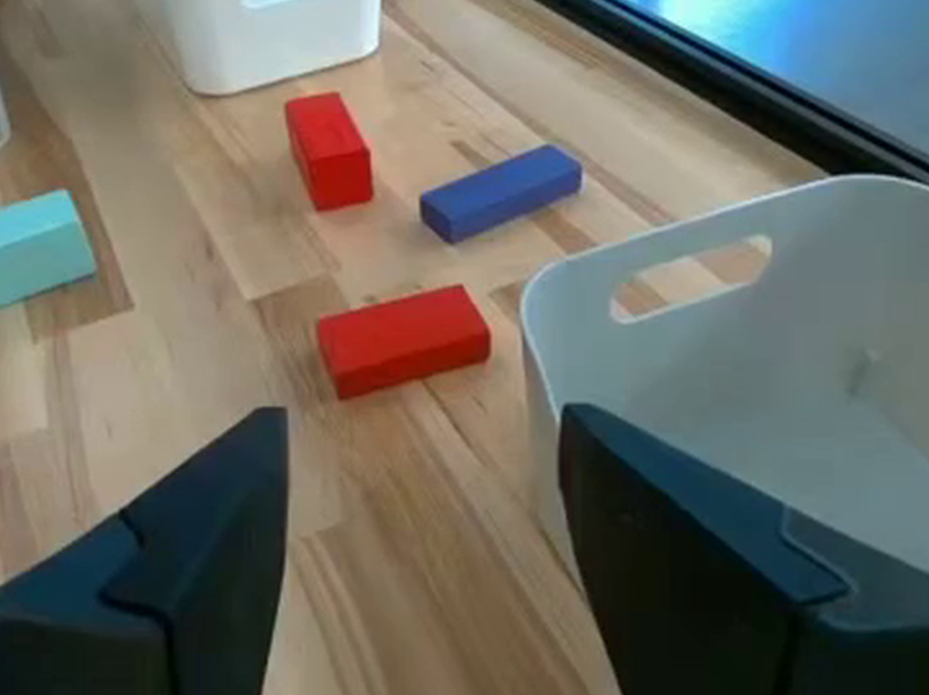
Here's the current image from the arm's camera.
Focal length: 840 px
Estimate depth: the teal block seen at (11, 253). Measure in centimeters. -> Around 35.0 cm.
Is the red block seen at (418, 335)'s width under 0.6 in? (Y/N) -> N
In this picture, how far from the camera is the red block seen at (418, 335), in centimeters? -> The red block seen at (418, 335) sits about 31.0 cm away.
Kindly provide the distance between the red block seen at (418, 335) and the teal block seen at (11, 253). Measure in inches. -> Around 6.9 in, point to point.
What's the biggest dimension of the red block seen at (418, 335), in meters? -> Approximately 0.061 m.
